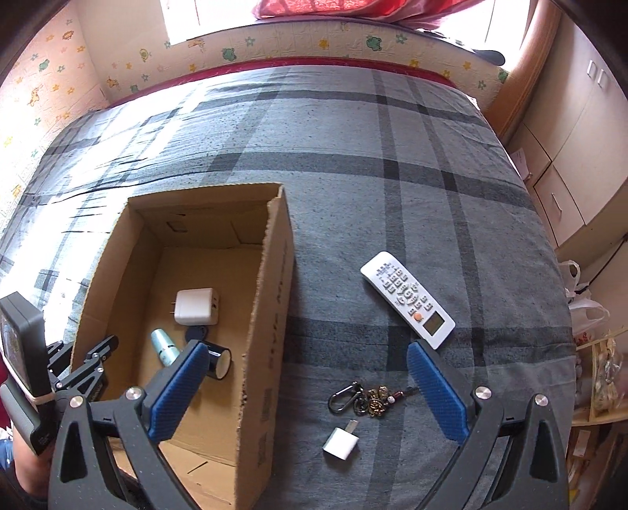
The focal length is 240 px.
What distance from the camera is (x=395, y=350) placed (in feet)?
0.841

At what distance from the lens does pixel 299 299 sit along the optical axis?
0.288 metres

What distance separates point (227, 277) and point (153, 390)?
0.246 metres

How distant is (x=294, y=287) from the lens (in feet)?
0.970

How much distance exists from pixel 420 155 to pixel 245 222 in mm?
365

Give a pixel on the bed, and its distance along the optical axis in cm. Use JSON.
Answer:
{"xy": [392, 156], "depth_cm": 39.8}

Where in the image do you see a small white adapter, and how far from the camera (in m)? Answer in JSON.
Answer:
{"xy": [341, 442], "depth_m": 0.198}

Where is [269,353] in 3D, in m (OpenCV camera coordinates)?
(-0.033, 0.067, 0.190)

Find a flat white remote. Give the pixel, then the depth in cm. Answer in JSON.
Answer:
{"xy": [408, 300], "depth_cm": 26.7}

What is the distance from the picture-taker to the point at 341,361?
0.829ft

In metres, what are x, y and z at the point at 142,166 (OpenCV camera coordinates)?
(-0.407, -0.257, 0.445)

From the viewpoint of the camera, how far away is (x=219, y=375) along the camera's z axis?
227mm

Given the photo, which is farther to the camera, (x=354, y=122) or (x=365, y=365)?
(x=354, y=122)

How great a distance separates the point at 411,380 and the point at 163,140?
2.394 feet

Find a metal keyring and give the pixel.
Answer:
(358, 395)

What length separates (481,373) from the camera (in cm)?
22.6

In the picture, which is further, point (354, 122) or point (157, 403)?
point (354, 122)

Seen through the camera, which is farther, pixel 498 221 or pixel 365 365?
pixel 498 221

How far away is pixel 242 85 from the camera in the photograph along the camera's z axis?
1.826 feet

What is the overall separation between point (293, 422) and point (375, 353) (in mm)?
120

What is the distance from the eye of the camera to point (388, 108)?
0.479m
